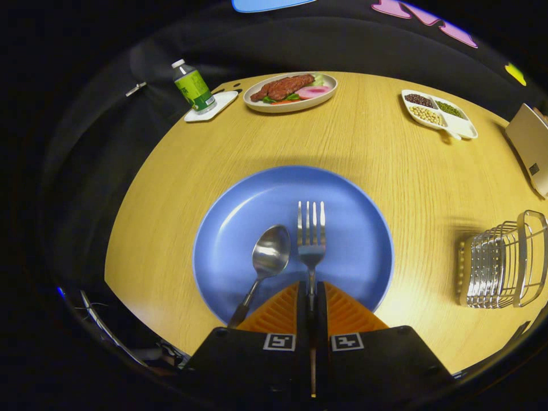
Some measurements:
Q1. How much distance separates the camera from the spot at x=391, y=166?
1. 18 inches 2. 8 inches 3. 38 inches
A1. 2. 8 inches

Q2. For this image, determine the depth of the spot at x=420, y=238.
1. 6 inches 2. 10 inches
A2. 1. 6 inches

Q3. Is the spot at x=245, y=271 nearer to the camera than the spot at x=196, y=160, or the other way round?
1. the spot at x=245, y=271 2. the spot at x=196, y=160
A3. 1. the spot at x=245, y=271

